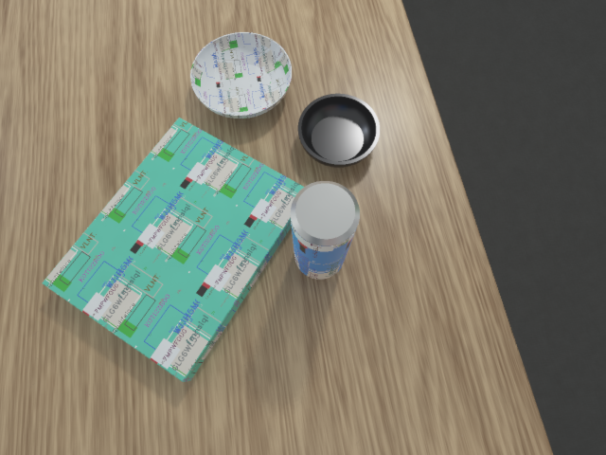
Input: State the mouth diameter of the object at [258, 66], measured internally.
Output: 11.7 centimeters
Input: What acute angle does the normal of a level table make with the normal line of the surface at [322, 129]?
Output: 0 deg
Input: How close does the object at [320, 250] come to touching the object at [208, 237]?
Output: 1.6 centimeters
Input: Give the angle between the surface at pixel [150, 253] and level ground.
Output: 0 deg
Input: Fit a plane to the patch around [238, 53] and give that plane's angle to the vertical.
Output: 54 deg
